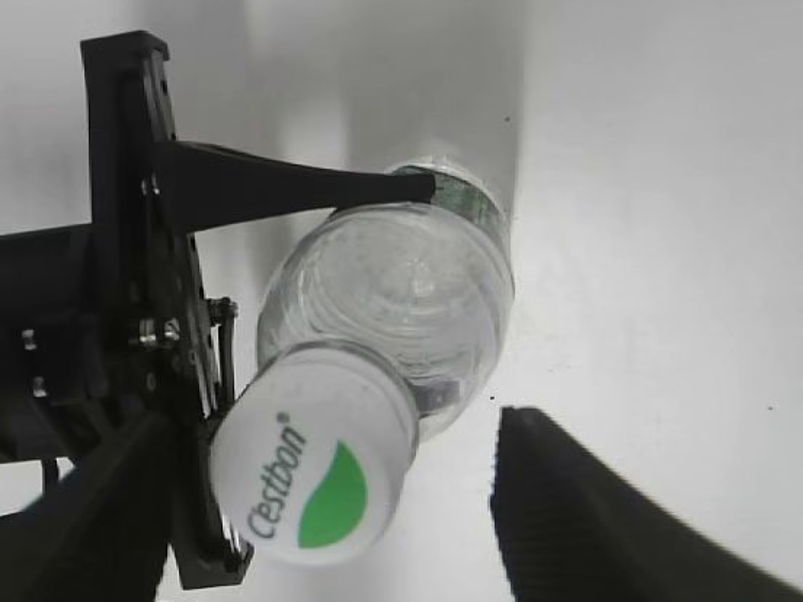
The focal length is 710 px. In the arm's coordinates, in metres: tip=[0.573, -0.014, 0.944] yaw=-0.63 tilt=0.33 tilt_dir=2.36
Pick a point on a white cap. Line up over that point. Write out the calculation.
White cap: at (313, 450)
Spot straight below the gripper: (333, 463)
Gap right in the image ≈ -0.002 m
Gap up in the image ≈ 0.006 m
Image right, in the arm's axes = (cos(yaw), sin(yaw)) = (cos(-0.63), sin(-0.63)) = (0.808, -0.589)
Image up, in the arm's axes = (-sin(yaw), cos(yaw)) = (0.589, 0.808)
Move = gap right × image right + gap up × image up = -0.002 × (0.808, -0.589) + 0.006 × (0.589, 0.808) = (0.002, 0.006) m
Target = tip + move = (0.573, -0.014) + (0.002, 0.006) = (0.575, -0.008) m
Distance to move = √(0.002² + 0.006²) = 0.006 m
Already lined up (within 0.02 m)? 0.006 < 0.02, so yes
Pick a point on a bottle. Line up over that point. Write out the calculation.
Bottle: at (381, 329)
Spot straight below the gripper: (333, 463)
Gap right in the image ≈ -0.002 m
Gap up in the image ≈ 0.008 m
Image right, in the arm's axes = (cos(yaw), sin(yaw)) = (cos(-0.63), sin(-0.63)) = (0.808, -0.589)
Image up, in the arm's axes = (-sin(yaw), cos(yaw)) = (0.589, 0.808)
Move = gap right × image right + gap up × image up = -0.002 × (0.808, -0.589) + 0.008 × (0.589, 0.808) = (0.003, 0.008) m
Target = tip + move = (0.573, -0.014) + (0.003, 0.008) = (0.576, -0.006) m
Distance to move = √(0.003² + 0.008²) = 0.009 m
Already lined up (within 0.02 m)? 0.009 < 0.02, so yes
